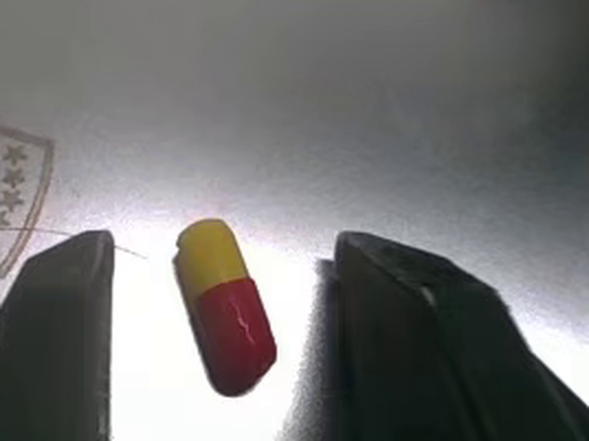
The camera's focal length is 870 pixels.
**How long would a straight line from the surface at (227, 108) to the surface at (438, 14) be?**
Approximately 3.5 cm

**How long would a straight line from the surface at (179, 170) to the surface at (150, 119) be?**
Approximately 0.8 cm

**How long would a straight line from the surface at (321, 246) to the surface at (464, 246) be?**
Approximately 1.8 cm

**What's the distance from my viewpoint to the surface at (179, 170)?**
Approximately 10.8 cm

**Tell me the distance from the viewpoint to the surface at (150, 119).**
Approximately 11.0 cm

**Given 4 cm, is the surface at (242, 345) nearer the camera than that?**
Nope

